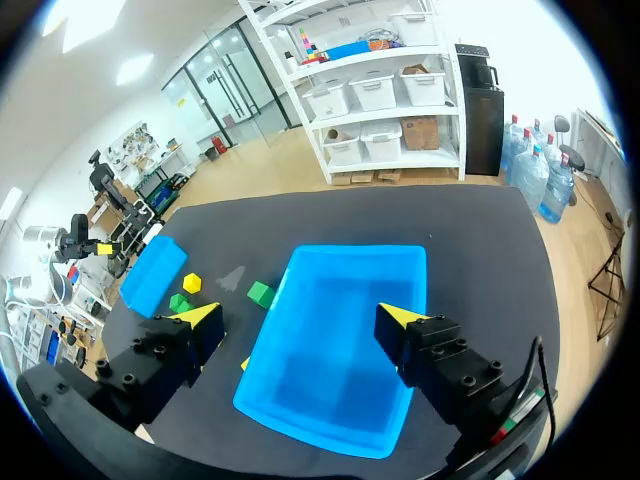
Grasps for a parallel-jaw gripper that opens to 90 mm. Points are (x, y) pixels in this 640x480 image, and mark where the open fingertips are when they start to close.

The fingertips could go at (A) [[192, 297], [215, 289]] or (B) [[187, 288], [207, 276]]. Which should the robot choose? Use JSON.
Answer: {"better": "B", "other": "misses"}

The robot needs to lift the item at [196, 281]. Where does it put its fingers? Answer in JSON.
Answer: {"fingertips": [[189, 297], [203, 275]]}

